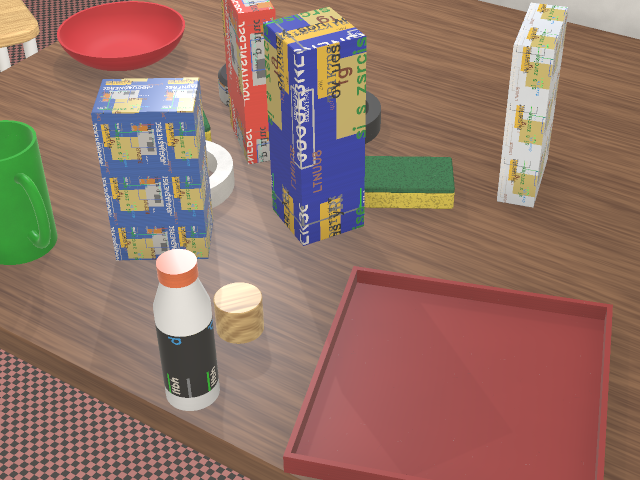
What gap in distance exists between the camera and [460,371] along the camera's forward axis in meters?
0.852

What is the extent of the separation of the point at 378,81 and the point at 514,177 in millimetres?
286

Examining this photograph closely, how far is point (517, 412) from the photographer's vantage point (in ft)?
2.673

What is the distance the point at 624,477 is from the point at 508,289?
20.4 centimetres

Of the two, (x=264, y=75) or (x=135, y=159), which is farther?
(x=264, y=75)

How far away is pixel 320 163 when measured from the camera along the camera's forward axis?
3.102 feet

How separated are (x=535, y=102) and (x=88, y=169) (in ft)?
1.546

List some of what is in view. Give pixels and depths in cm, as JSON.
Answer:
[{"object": "box", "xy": [154, 166], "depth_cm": 91.5}]

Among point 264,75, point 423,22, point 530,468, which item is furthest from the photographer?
point 423,22

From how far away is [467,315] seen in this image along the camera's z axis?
0.906m

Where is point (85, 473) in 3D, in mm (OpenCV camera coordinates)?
(-415, 413, 1836)

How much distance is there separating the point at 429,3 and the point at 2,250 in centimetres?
71.7

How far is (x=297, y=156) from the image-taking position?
0.937m

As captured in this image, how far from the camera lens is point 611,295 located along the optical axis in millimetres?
929

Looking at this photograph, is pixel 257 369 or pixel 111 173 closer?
pixel 257 369

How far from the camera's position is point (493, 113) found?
1184 millimetres

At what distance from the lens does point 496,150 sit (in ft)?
3.681

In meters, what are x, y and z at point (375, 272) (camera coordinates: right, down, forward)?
(0.050, 0.029, 0.931)
